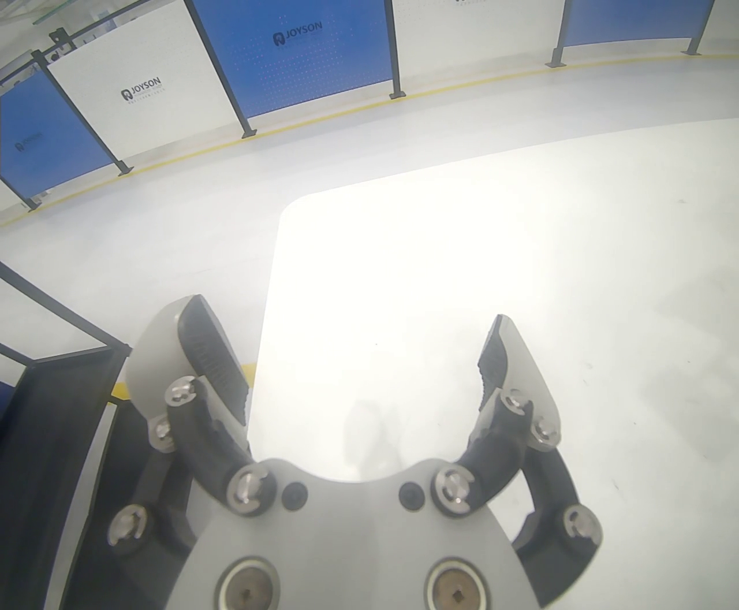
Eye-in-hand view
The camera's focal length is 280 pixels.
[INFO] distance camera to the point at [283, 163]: 217.2 cm
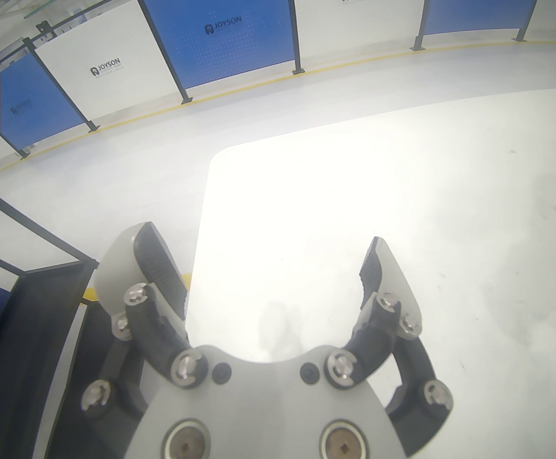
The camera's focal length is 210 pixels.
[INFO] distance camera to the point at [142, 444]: 4.6 cm
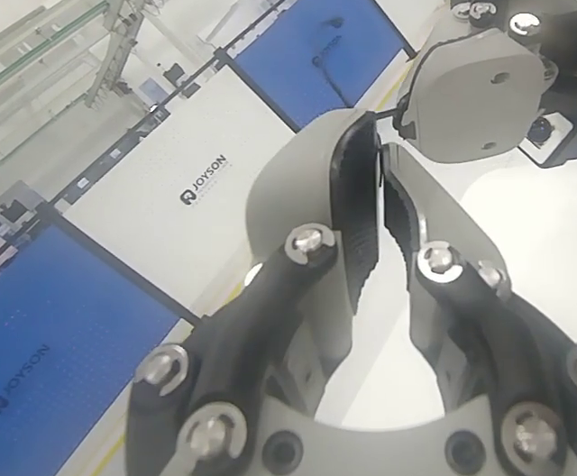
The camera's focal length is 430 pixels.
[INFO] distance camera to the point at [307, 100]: 334.3 cm
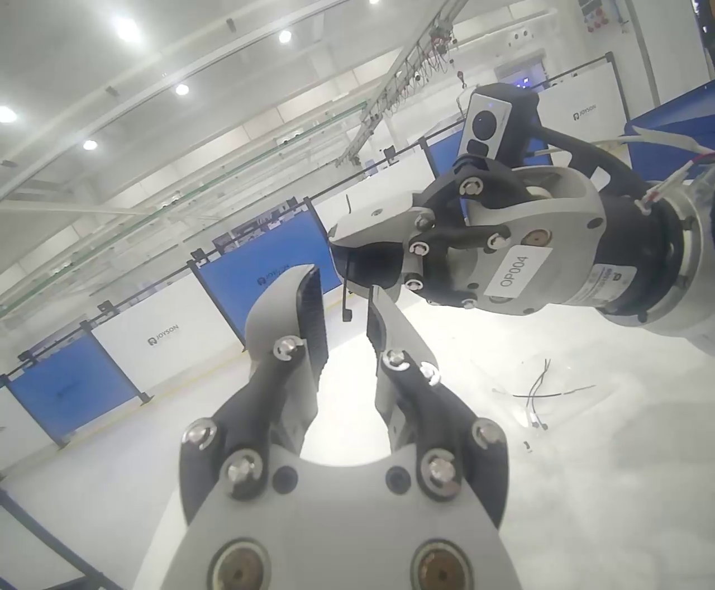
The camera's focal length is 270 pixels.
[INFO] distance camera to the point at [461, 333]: 44.2 cm
